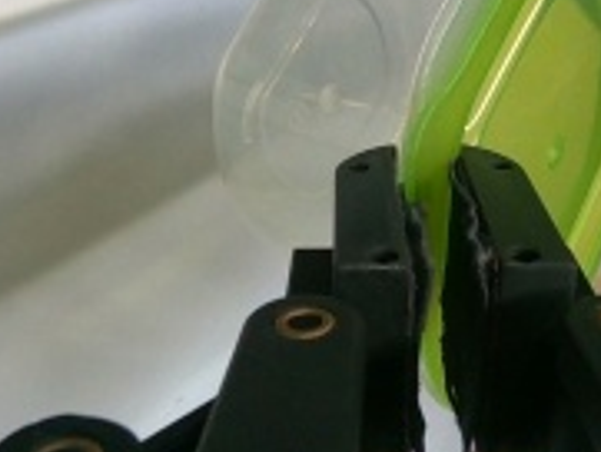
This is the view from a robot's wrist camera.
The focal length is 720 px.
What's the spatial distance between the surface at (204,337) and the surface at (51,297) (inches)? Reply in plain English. They're about 2in apart.
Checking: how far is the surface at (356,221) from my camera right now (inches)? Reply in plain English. 3in from the camera.
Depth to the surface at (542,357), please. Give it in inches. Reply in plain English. Somewhere near 3in.
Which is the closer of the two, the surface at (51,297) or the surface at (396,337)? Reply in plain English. The surface at (396,337) is nearer the lens.
